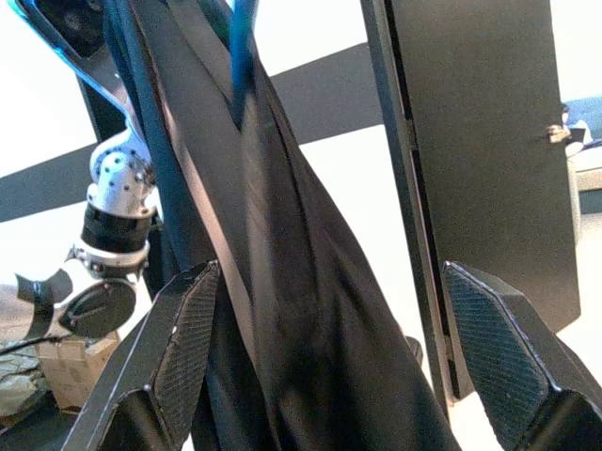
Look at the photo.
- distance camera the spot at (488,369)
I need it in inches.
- The spot at (488,369) sits about 3.2 in away.
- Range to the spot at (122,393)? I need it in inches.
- About 2.6 in from the camera.
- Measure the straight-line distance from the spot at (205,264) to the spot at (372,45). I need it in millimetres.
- My estimate is 878 mm.
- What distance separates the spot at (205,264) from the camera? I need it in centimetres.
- 10.4 cm or so.
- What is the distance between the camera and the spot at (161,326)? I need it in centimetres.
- The depth is 7.8 cm.
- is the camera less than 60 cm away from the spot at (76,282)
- yes
